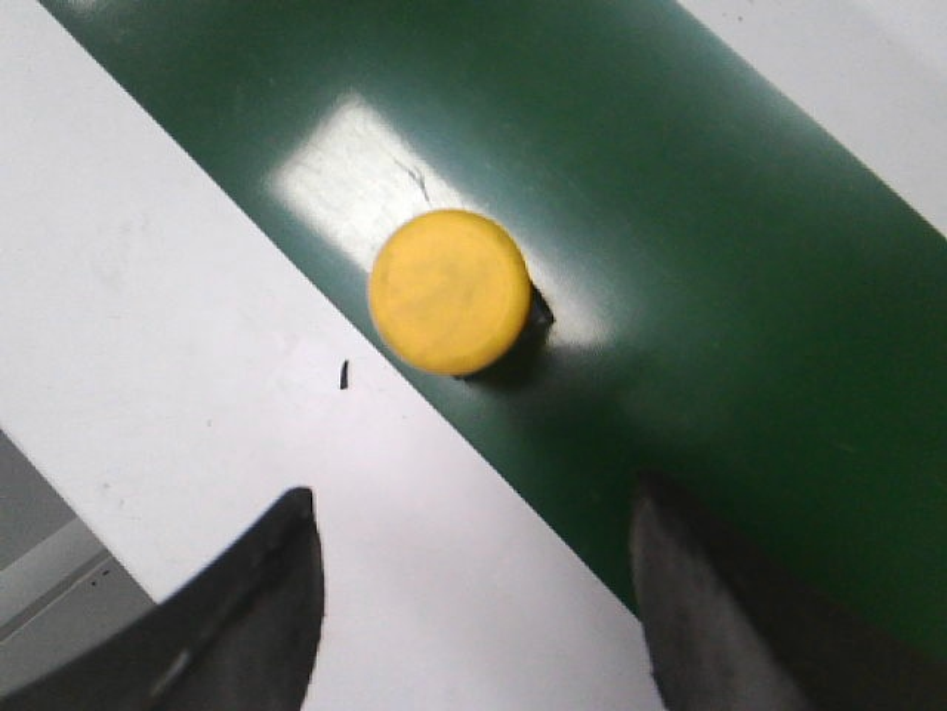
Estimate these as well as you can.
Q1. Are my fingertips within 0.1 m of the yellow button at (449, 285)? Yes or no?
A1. yes

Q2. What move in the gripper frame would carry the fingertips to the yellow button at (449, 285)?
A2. left: 0.006 m; up: 0.037 m; forward: 0.016 m

